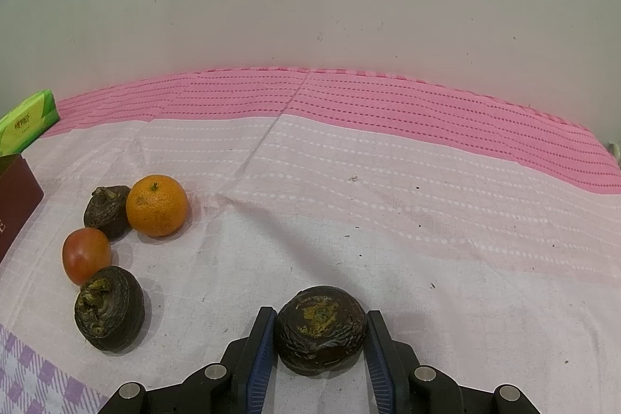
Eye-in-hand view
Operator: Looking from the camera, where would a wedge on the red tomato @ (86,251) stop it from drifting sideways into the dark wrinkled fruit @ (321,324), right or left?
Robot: right
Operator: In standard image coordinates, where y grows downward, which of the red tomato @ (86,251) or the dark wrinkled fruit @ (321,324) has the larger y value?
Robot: the dark wrinkled fruit
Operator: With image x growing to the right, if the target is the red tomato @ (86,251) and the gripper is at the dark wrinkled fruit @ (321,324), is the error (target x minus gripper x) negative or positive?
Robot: negative
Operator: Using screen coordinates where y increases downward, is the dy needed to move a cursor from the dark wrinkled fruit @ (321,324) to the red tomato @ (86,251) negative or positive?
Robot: negative
